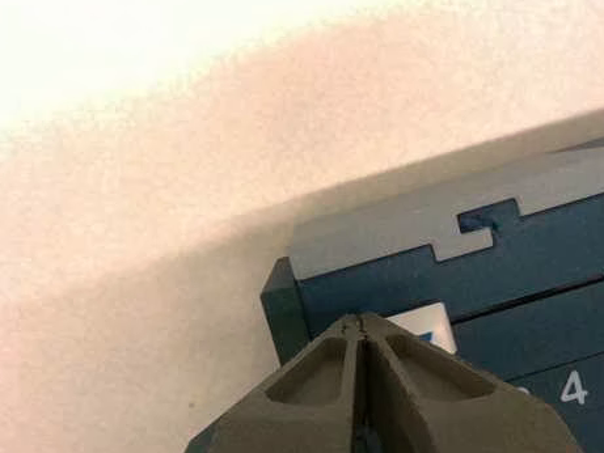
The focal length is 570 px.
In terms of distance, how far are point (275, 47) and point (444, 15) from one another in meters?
0.070

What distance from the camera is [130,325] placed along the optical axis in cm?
24.0

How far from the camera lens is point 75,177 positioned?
0.237m

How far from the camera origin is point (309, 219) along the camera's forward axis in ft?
0.771

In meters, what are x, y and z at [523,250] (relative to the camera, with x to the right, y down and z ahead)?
(0.059, 0.006, 0.149)

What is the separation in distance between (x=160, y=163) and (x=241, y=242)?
0.153ft

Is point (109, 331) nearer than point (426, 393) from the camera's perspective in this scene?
No

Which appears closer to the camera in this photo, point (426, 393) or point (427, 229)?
point (426, 393)

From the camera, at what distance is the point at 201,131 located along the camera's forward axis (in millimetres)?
235

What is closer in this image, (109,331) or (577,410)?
(577,410)

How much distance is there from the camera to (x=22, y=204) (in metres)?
0.238

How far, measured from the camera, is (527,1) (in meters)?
0.229

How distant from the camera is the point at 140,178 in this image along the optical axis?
9.30 inches

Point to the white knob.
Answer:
(430,325)

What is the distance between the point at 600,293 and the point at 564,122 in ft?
0.350

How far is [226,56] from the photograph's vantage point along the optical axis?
233 mm

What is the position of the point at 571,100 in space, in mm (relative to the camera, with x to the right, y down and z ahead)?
(112, -52, 231)

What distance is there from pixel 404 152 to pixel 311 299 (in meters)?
0.105
